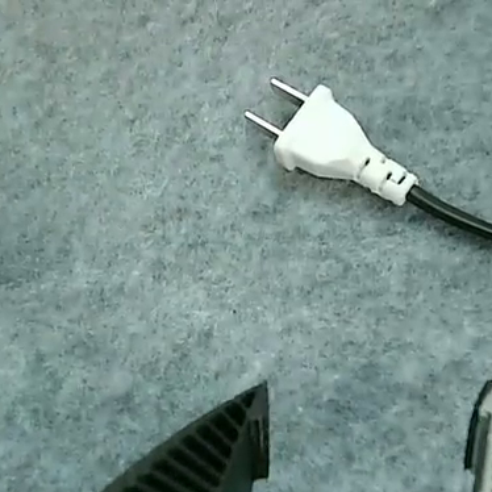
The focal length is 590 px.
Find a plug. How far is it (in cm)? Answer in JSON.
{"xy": [325, 144], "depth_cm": 16.3}
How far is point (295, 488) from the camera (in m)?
0.153
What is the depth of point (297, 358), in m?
0.161
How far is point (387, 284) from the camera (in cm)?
16.1
